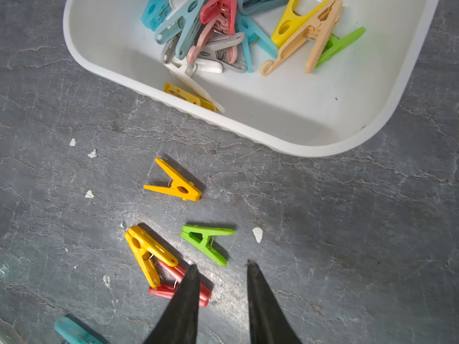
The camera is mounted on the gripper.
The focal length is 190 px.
Which sideways error, right or left from the camera's view, does the gripper have when the loose yellow clothespin at pixel (145, 252) is the reference?
Answer:
right
If the photo were rotated 180 degrees, which side would the loose yellow clothespin at pixel (145, 252) end up on, left or right?
Answer:
right
